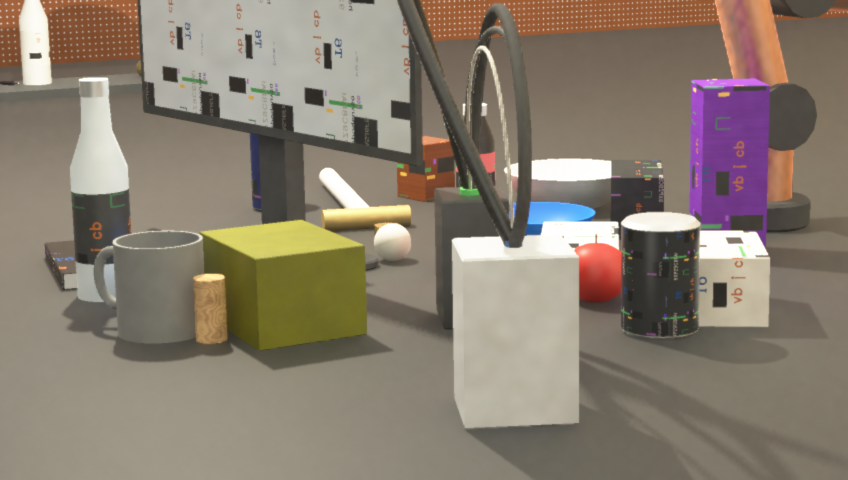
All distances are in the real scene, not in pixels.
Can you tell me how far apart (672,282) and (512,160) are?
1.070m

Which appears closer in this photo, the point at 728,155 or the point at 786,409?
the point at 786,409

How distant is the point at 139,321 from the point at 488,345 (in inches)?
16.82

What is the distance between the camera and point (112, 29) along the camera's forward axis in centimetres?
425.4

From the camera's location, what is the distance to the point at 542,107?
3.216 meters

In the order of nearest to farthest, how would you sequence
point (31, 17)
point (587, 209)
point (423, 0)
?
point (587, 209) < point (31, 17) < point (423, 0)

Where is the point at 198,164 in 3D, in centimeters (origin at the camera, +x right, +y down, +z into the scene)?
(-35.4, -11.9, 262.5)

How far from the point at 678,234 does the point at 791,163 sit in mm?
561

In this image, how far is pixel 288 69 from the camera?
1.835m

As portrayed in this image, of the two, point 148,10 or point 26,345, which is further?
point 148,10

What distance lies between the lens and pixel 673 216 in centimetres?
158.9

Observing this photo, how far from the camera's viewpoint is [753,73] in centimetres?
201.5

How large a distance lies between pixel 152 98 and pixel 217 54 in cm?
17.7

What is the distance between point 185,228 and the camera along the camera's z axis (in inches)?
83.88

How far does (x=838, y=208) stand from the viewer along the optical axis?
2181 millimetres

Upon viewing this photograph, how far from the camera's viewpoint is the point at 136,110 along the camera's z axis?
10.771 ft

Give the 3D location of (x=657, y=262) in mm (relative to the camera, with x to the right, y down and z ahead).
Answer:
(217, 21, 1550)

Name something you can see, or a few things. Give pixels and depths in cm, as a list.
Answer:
- monitor (287, 81): 184.0 cm
- box (729, 155): 187.5 cm
